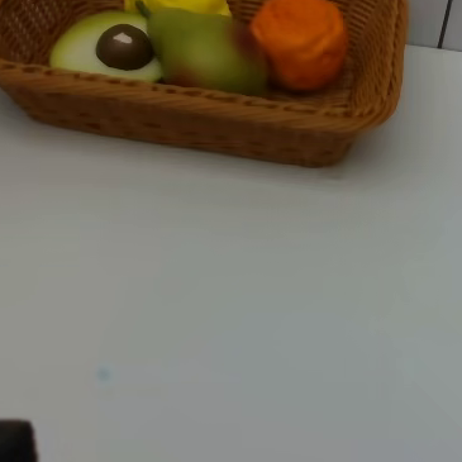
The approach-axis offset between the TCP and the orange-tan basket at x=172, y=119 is 16.3 in.
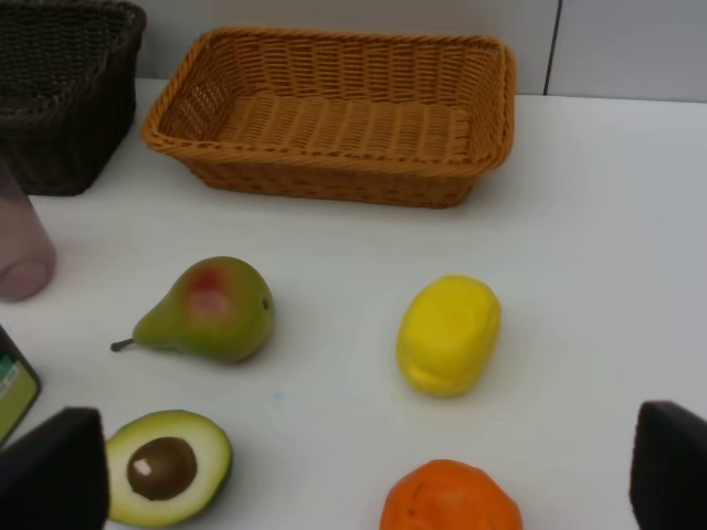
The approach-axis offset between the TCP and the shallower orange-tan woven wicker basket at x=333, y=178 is 16.6 in.
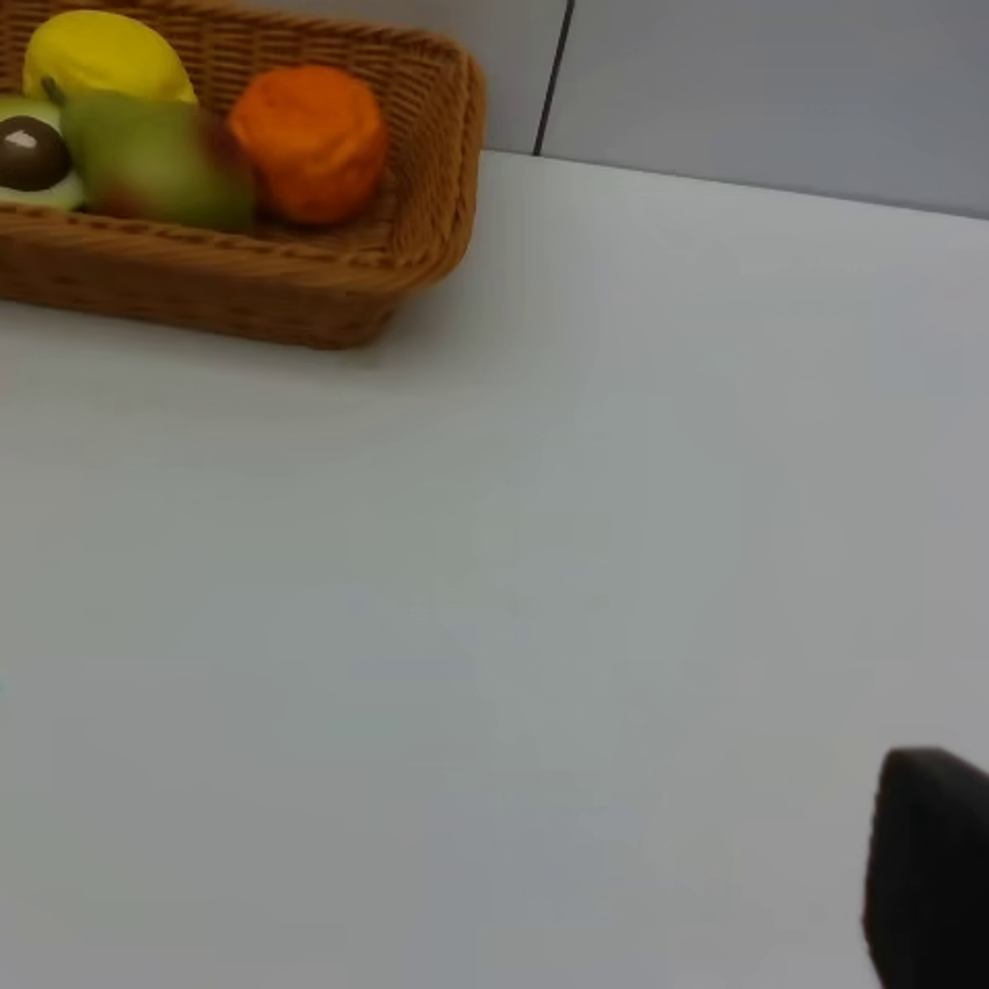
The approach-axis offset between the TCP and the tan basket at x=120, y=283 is 16.5 in.
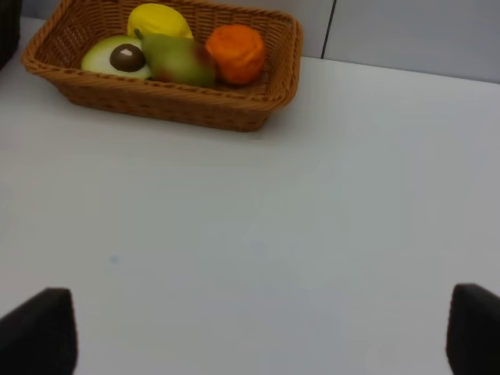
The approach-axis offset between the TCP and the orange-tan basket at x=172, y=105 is 16.2 in.
